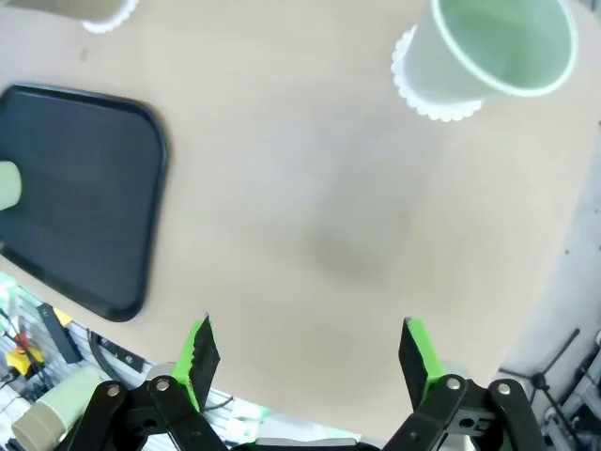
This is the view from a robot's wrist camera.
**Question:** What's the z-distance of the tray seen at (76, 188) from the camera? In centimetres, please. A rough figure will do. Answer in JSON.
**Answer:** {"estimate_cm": 34}

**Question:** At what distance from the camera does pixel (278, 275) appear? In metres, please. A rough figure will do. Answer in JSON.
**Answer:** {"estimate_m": 0.34}

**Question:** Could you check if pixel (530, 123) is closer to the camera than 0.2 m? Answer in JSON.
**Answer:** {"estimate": false}

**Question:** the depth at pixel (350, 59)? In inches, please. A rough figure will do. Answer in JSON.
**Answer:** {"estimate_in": 11}

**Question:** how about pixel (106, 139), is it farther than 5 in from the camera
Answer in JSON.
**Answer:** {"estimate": true}

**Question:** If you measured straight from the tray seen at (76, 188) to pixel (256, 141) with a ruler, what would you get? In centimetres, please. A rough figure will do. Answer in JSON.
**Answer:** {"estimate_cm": 23}

